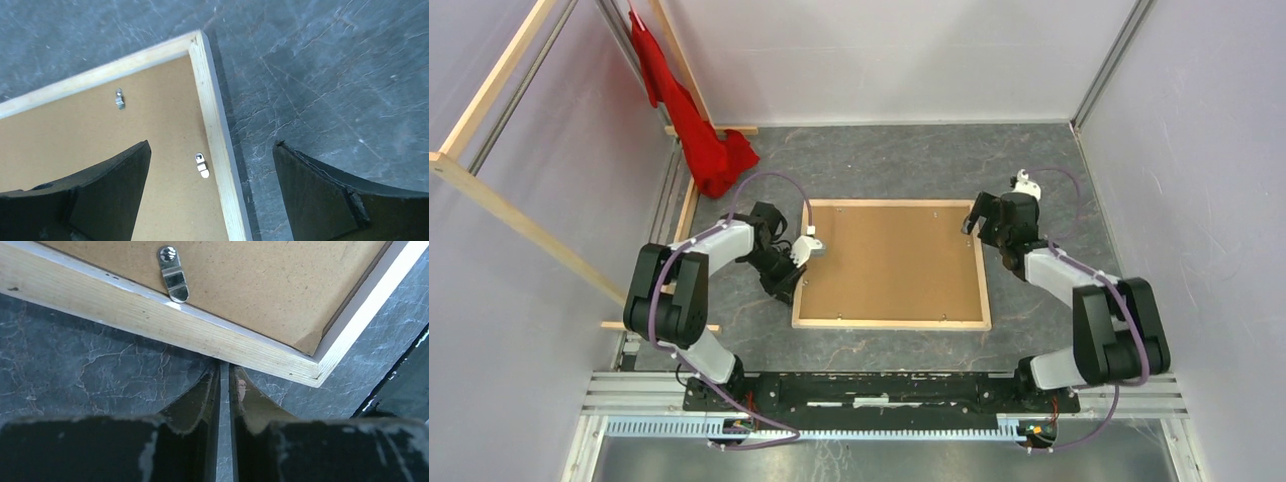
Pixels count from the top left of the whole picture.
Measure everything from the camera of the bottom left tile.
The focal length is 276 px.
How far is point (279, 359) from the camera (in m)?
0.158
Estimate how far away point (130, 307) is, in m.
0.112
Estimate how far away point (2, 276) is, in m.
0.091
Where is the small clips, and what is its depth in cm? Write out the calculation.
Pixel: (172, 279)
Edges: (164, 246), (180, 302)
Apparent span = sqrt((180 - 164)^2 + (302 - 246)^2) = 58 px
Actual span ≈ 2.4 cm
Depth = focal length * actual span / apparent span = 276 * 2.4 / 58 = 11.4 cm
